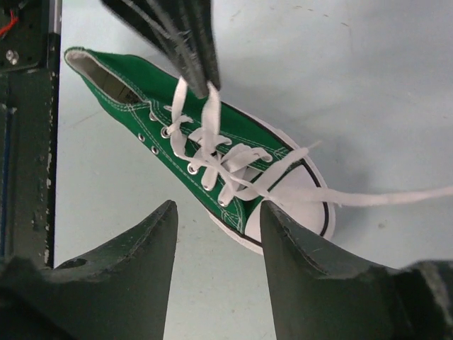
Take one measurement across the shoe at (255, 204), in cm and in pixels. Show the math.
Real size ~ 9.9 cm
Endpoints: (242, 244), (281, 131)
Size in the image = sqrt((281 - 242)**2 + (244 - 131)**2) = 120 px
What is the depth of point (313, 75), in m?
0.276
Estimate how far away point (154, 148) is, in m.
0.252
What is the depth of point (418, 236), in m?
0.241
